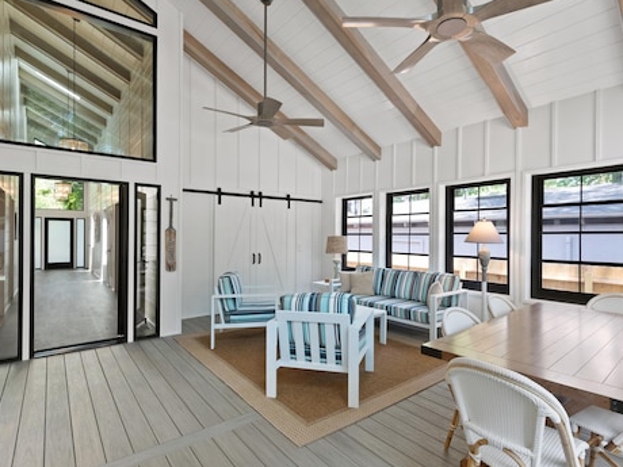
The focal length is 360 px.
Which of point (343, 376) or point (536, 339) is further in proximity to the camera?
point (343, 376)

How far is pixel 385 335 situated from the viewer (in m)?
4.56

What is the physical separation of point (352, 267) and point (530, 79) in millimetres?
4579

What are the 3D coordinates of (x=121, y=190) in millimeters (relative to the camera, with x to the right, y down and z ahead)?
(-2465, -576, 4865)

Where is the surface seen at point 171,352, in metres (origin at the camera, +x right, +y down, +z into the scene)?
(-1.64, 1.41, 4.40)

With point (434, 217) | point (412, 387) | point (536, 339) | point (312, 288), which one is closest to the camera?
point (536, 339)

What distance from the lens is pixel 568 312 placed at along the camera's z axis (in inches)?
117

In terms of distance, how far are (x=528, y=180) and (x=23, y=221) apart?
19.7 feet

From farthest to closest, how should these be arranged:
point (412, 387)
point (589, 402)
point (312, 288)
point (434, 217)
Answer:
point (312, 288)
point (434, 217)
point (412, 387)
point (589, 402)

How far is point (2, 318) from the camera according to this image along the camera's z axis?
423cm

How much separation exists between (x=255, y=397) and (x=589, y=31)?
4.65 meters

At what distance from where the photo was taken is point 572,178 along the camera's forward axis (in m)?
4.06

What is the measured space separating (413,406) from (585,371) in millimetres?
1595

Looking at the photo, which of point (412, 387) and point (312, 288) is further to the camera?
point (312, 288)

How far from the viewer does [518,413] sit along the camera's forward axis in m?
1.36

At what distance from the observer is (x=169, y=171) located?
5.13 meters

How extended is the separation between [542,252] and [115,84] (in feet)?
20.7

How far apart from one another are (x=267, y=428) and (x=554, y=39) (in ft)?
14.7

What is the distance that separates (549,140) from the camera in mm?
4150

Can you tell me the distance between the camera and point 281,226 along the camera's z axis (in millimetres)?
7316

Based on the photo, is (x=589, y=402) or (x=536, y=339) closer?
(x=589, y=402)

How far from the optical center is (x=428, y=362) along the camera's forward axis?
155 inches

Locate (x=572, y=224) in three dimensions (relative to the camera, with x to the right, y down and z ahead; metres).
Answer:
(3.18, -0.12, 4.07)
